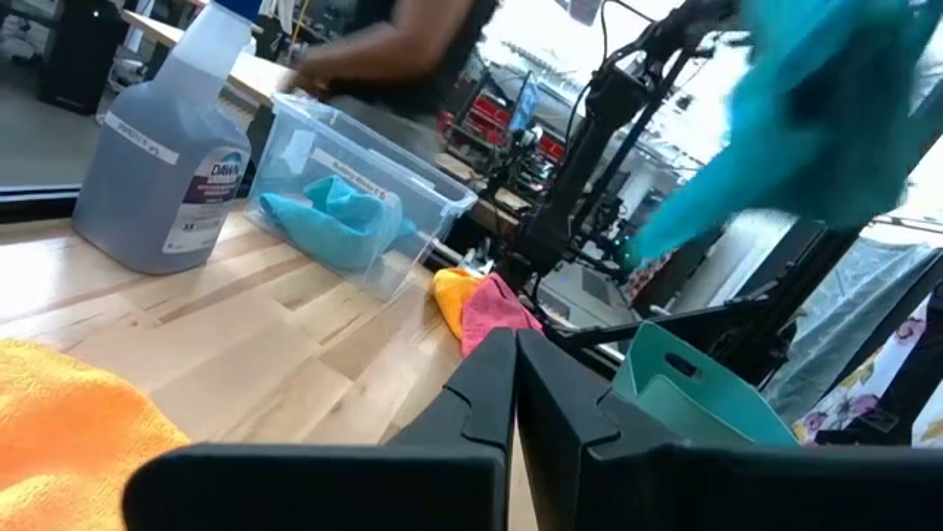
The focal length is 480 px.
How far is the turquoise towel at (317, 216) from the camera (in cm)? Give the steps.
Real size ≈ 17.4 cm
Opposite edges: (259, 199), (395, 240)
Size in the image = √((395 − 259)² + (240 − 199)²) = 142 px
Depth = focal length × real size / size in the image = 480 × 17.4 / 142 = 58.8 cm
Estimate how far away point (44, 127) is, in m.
2.41
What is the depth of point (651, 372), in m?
0.69
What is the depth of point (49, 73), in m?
2.60
